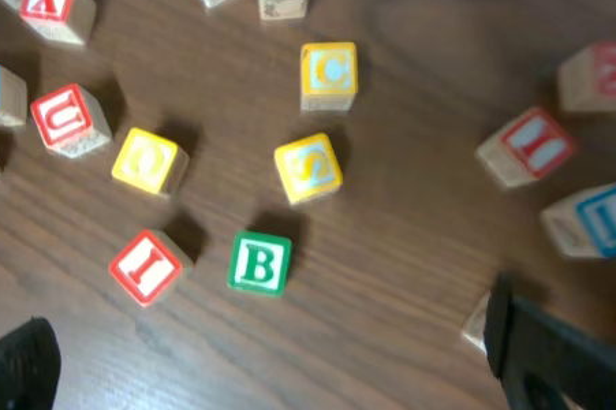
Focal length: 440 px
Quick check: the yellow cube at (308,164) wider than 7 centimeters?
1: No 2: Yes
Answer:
1
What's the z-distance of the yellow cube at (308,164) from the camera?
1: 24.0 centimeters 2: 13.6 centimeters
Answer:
1
